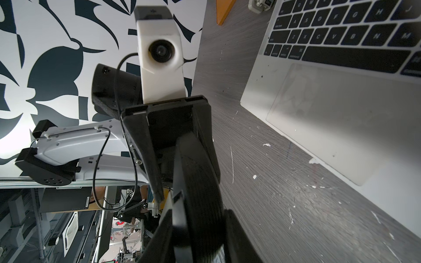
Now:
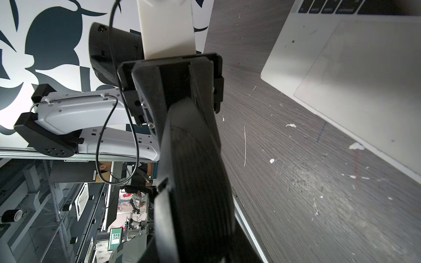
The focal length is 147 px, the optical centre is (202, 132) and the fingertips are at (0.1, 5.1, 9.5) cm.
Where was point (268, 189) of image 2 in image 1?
[253, 204]
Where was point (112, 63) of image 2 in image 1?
[113, 101]
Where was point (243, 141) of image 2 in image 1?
[230, 160]
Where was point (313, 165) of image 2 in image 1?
[286, 179]
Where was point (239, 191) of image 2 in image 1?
[229, 207]
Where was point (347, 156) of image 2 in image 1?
[308, 169]
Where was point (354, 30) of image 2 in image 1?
[301, 72]
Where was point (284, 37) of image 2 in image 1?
[255, 73]
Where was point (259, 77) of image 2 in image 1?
[239, 103]
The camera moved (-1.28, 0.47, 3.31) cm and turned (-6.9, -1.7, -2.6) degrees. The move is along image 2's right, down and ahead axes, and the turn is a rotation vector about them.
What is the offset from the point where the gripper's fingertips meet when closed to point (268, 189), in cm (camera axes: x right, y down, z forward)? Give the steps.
Match in image 1: (253, 204)
Lens distortion: small, but non-square pixels can throw off triangulation
Depth by eye: about 24.2 cm
Right of the camera: about 10.8 cm
Down from the camera: about 8.8 cm
From the fingertips = (right, down, depth) - fingertips = (10.8, 8.8, 24.2) - (0.1, 5.1, 9.5) = (10.7, 3.7, 14.7) cm
Is that point where the fingertips would close? no
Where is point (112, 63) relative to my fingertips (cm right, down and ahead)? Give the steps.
Match in image 1: (113, 101)
Lens distortion: small, but non-square pixels can throw off triangulation
Depth by eye: about 18.2 cm
Right of the camera: about -11.2 cm
Down from the camera: about -8.0 cm
From the fingertips = (right, down, depth) - fingertips = (-11.2, -8.0, 18.2) - (0.1, 5.1, 9.5) = (-11.3, -13.1, 8.7) cm
Is that point where the fingertips would close? no
